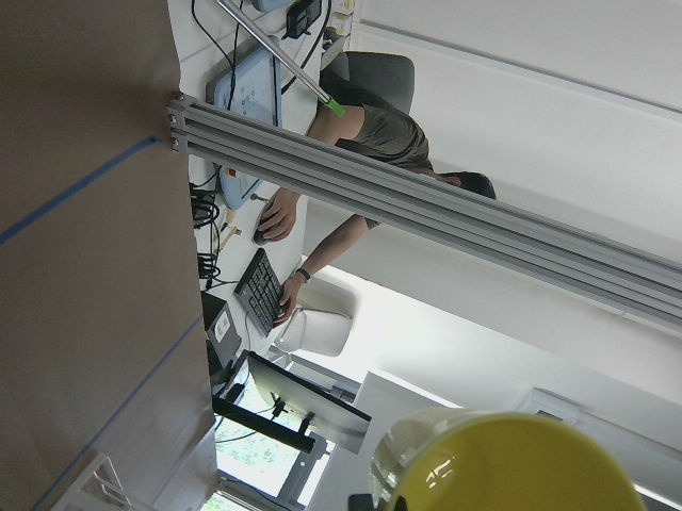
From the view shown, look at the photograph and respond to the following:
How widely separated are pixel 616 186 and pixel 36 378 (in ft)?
8.389

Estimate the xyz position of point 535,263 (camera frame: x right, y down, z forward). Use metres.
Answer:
(0.203, 0.005, 0.519)

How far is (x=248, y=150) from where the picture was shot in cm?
56.5

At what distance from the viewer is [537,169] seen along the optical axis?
251.2cm

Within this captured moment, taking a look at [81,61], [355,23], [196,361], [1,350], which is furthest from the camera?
[355,23]

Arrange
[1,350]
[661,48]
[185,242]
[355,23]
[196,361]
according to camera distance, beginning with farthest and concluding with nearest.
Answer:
1. [355,23]
2. [661,48]
3. [196,361]
4. [185,242]
5. [1,350]

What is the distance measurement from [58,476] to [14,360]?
241 mm

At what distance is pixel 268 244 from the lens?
1.365m

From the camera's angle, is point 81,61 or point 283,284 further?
point 283,284

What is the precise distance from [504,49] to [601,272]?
201.5 cm

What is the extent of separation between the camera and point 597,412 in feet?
8.066

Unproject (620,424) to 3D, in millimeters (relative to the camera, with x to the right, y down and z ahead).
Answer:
(1383, 824, 2447)

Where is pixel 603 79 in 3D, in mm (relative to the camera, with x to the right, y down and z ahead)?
(1131, -773, 2132)

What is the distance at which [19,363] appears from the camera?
511 millimetres

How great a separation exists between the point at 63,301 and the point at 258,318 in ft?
3.142

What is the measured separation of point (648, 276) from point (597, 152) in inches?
84.32

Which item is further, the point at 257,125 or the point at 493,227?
the point at 257,125

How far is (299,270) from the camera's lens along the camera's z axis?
5.538 ft

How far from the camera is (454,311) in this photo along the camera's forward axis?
7.949 feet

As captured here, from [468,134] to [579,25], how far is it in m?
0.684

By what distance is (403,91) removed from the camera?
5.958ft

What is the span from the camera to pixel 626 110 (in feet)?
7.138

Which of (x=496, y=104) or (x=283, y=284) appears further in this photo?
(x=496, y=104)
